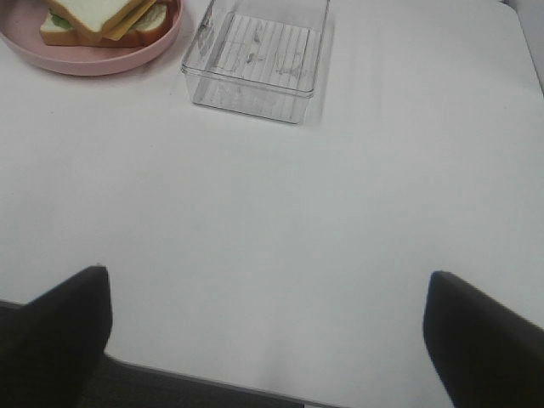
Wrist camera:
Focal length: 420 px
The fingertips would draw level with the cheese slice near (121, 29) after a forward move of 396 millimetres.
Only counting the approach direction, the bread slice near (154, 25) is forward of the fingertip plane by 413 millimetres.
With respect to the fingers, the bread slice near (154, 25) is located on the left.
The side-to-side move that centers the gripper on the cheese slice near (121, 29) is 154 millimetres left.
